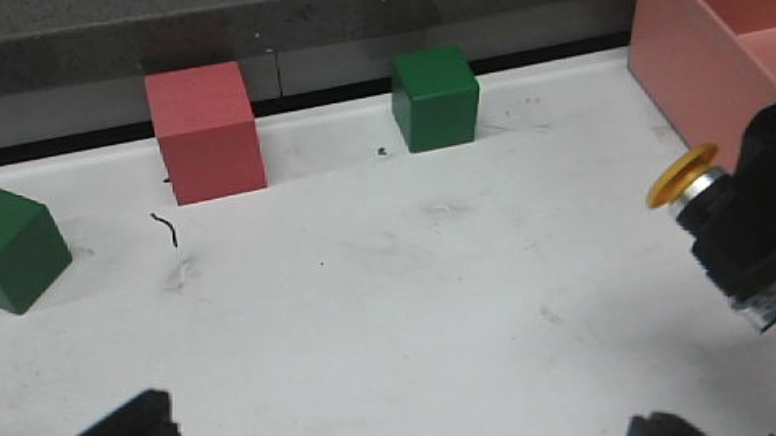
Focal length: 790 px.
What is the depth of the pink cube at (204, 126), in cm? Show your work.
Real size ≈ 8.2 cm
Edges: (192, 68), (219, 196)
Size in pixels = √((219 - 192)² + (196 - 68)²) = 131 px
Depth = focal length × real size / size in pixels = 790 × 8.2 / 131 = 49.5 cm
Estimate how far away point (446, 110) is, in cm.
52.7
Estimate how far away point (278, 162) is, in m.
0.540
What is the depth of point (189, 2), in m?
0.493
